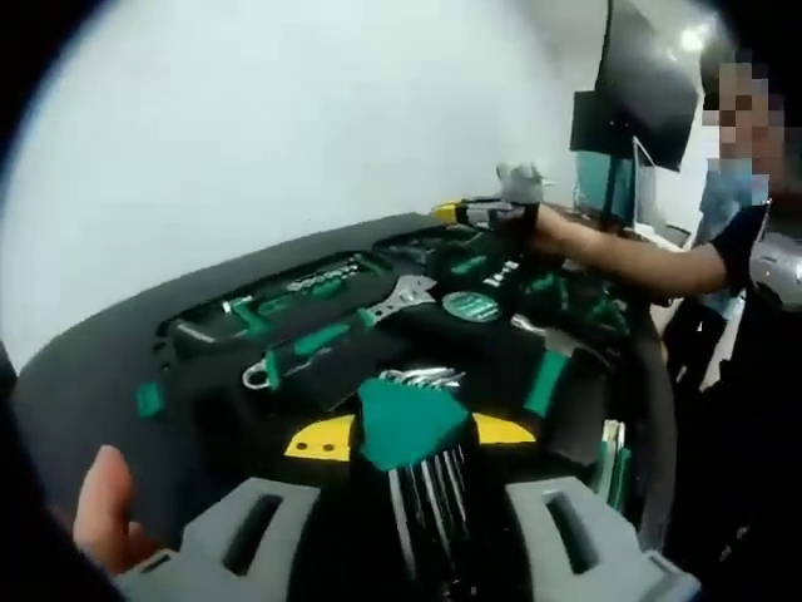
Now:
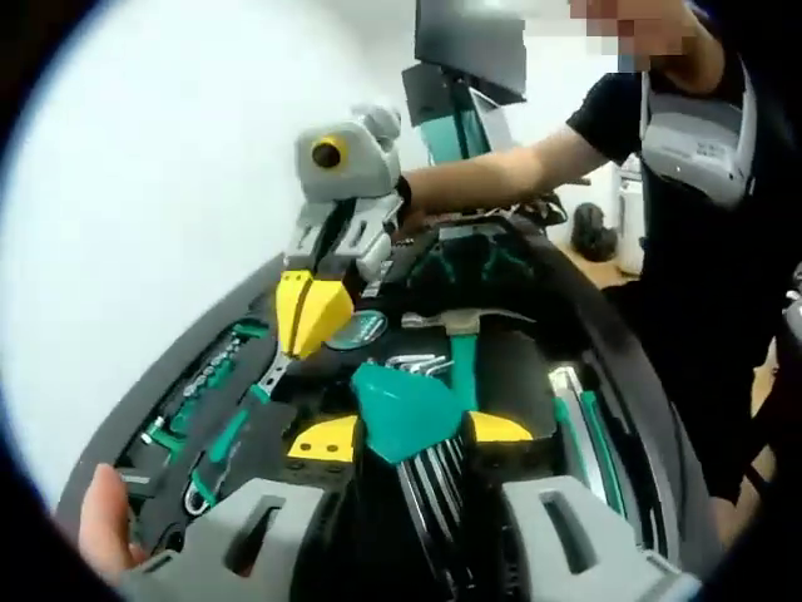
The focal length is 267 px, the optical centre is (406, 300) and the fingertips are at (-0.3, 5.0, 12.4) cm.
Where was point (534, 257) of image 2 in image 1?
[633, 321]
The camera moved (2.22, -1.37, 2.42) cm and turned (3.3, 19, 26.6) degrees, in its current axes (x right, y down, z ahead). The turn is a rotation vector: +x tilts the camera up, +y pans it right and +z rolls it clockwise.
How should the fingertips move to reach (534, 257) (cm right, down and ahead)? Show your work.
In image 1: (633, 321)
Lens distortion: too large to triangulate
Depth ≈ 27.9 cm
Right of the camera ≈ 14.7 cm
Down from the camera ≈ -4.9 cm
From the fingertips = (right, down, depth) - fingertips = (14.7, -4.9, 27.9) - (-0.3, 5.0, 12.4) = (15.0, -9.9, 15.5) cm
Between the fingers? no
